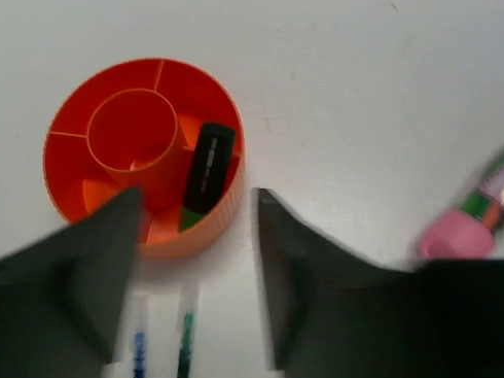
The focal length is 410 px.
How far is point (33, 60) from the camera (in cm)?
45.6
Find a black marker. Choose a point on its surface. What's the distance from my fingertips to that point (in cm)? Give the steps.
Where the fingertips would meet: pixel (196, 195), depth ≈ 14.9 cm
Black marker: pixel (213, 151), depth ≈ 26.4 cm
Ahead = object depth − fingertip depth = 26.4 − 14.9 = 11.5 cm
Right of the fingertips ≈ 0.7 cm
Down from the fingertips ≈ -1.6 cm
Distance = √(ahead² + right² + down²) = √(11.5² + 0.7² + (-1.6)²) = 11.6 cm
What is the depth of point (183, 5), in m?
0.463
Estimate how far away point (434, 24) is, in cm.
41.6
